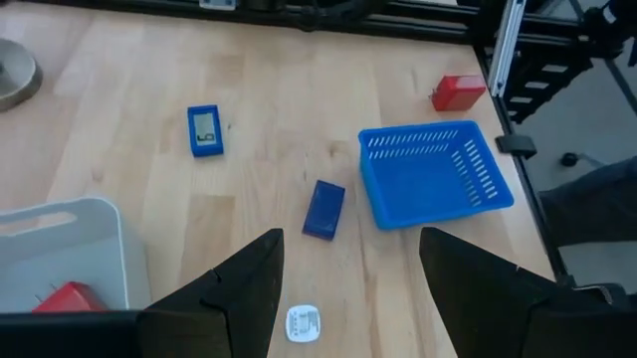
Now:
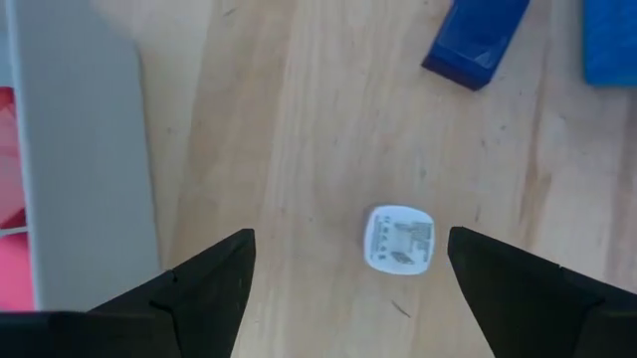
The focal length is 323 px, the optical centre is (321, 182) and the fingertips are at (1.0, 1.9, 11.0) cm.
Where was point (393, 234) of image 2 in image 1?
[299, 320]
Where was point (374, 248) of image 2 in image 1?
[291, 330]
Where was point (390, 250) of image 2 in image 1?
[299, 329]
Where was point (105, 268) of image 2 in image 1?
out of view
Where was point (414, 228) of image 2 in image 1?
[308, 315]
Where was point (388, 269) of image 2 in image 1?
[300, 340]
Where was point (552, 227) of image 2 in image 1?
[383, 304]
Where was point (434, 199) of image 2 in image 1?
[321, 300]
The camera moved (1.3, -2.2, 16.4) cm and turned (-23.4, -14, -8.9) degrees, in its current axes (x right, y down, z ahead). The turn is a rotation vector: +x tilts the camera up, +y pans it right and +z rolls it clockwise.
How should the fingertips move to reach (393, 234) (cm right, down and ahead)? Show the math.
Match in image 1: (299, 320)
Lens distortion: small
Corrected for the turn = (299, 320) rotated by (23.4, 14, 8.9) degrees = (368, 182)
Disparity in y = 182 - 234 = -52 px
Pixels from centre = 182 - 182 = 0 px
Depth = (focal length * move down - pixels from centre * move ahead) / disparity = (323 * (-2.2) - 0 * 16.4) / (-52) = (-710.6 - 0) / (-52) = -710.6 / (-52) = 13.7 cm
Right of the camera = (x - centre x) * depth / focal length = (393 - 321) * 13.7 / 323 = 3.1 cm
Down from the camera = (y - centre y) * depth / focal length = (234 - 182) * 13.7 / 323 = 2.2 cm
From the fingertips = (right, down, depth) - fingertips = (3.1, 2.2, 13.7) - (1.0, 1.9, 11.0) = (2.1, 0.3, 2.7) cm
If I closed now, would that point be between the fingertips? no
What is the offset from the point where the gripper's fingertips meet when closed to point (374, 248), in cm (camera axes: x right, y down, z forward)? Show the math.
Match in image 1: (291, 330)
Lens distortion: small
Corrected for the turn = (291, 330) rotated by (23.4, 14, 8.9) degrees = (359, 189)
Disparity in y = 189 - 248 = -59 px
Pixels from centre = 189 - 182 = 7 px
Depth = (focal length * move down - pixels from centre * move ahead) / disparity = (323 * (-2.2) - 7 * 16.4) / (-59) = (-710.6 - 114.8) / (-59) = -825.4 / (-59) = 14.0 cm
Right of the camera = (x - centre x) * depth / focal length = (374 - 321) * 14.0 / 323 = 2.3 cm
Down from the camera = (y - centre y) * depth / focal length = (248 - 182) * 14.0 / 323 = 2.9 cm
From the fingertips = (right, down, depth) - fingertips = (2.3, 2.9, 14.0) - (1.0, 1.9, 11.0) = (1.3, 1.0, 3.0) cm
If I closed now, would that point be between the fingertips? no
